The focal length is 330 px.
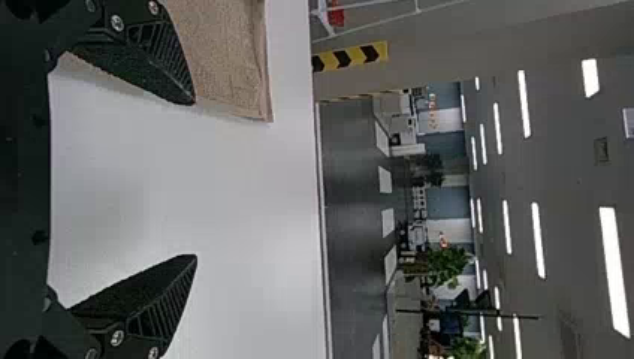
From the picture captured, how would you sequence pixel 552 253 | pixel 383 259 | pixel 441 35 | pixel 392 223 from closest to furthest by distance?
1. pixel 441 35
2. pixel 552 253
3. pixel 383 259
4. pixel 392 223

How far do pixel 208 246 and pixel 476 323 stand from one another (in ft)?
44.397

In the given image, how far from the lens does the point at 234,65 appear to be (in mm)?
377

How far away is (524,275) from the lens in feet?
21.361

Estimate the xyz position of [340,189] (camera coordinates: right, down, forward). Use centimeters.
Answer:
(21.7, 13.1, 386.4)

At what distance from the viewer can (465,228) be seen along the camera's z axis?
33.784 feet

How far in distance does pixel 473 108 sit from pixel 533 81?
15.415ft

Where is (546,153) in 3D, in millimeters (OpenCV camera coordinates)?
(3353, -371, 4805)

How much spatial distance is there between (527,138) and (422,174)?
5.070m

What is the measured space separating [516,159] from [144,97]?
745.8 centimetres

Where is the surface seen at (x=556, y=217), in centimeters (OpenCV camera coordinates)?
(334.7, 56.2, 458.0)

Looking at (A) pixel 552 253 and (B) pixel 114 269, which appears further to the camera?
(A) pixel 552 253

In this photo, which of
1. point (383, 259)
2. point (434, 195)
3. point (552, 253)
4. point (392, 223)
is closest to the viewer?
point (552, 253)

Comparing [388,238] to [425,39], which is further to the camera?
[388,238]

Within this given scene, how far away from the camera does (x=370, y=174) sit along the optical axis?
5.724m

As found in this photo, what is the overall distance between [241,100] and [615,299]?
14.059ft

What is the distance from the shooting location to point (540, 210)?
5225mm

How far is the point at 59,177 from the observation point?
212 millimetres

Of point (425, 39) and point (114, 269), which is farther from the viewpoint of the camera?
point (425, 39)

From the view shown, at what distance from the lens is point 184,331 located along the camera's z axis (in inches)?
11.70

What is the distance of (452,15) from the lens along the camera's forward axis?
194.3cm

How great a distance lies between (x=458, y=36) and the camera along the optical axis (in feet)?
6.370

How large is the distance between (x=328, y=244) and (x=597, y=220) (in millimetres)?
2908
